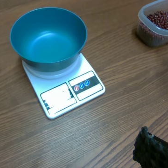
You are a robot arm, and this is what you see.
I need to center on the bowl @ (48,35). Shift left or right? That's left.
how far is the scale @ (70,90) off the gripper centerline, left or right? Close to 0.9cm right.
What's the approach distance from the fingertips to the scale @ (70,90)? Roughly 24.1cm.
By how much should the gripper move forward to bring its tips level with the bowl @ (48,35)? The bowl @ (48,35): 34.8cm.
